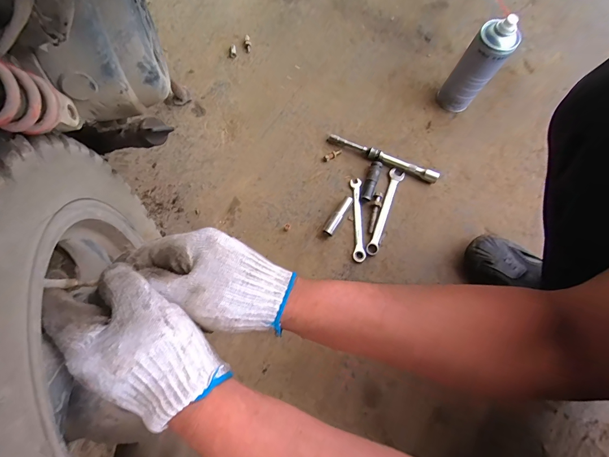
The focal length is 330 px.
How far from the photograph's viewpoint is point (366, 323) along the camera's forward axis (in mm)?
269

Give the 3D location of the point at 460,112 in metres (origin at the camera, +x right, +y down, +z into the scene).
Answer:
(0.322, -0.241, 0.686)

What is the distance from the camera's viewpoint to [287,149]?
2.101 feet

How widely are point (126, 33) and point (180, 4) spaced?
60.8cm

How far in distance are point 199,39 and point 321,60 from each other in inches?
10.81

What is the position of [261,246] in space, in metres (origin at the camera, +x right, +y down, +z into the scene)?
(-0.076, 0.031, 0.574)

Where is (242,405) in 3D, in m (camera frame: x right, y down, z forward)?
(-0.043, 0.121, 0.224)

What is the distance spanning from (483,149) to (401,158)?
178mm

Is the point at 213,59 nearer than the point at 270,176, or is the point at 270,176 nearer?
the point at 270,176

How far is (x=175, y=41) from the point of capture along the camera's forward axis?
700mm

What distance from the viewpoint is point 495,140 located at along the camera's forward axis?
67.6 cm

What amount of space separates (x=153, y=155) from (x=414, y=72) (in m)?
0.581

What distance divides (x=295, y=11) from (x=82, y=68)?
63.4 centimetres

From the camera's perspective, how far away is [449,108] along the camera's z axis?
2.220 ft

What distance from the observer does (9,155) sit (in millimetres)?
191

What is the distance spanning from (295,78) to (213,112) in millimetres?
191

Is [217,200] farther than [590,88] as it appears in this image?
Yes

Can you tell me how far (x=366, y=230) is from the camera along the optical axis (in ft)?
1.923

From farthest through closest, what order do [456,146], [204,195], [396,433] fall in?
[456,146] → [204,195] → [396,433]

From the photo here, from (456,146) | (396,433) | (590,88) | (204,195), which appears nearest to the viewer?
(590,88)

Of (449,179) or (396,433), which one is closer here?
(396,433)

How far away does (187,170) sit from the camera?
607 mm

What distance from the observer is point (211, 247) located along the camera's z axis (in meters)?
0.260
